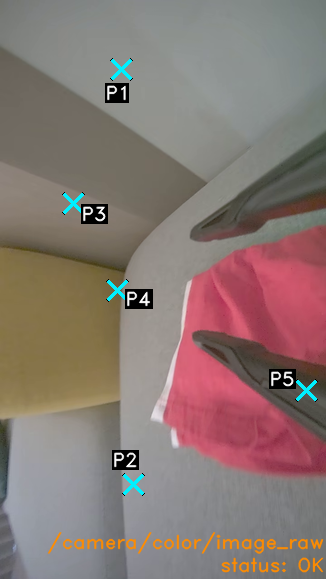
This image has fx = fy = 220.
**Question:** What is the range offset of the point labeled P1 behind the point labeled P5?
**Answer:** 0.347 m

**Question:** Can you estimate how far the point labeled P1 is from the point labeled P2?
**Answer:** 0.692 m

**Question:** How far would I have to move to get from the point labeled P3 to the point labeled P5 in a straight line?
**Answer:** 0.419 m

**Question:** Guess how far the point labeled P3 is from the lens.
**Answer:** 0.374 m

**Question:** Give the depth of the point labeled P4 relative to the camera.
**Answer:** 0.524 m

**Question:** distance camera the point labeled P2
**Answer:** 0.295 m

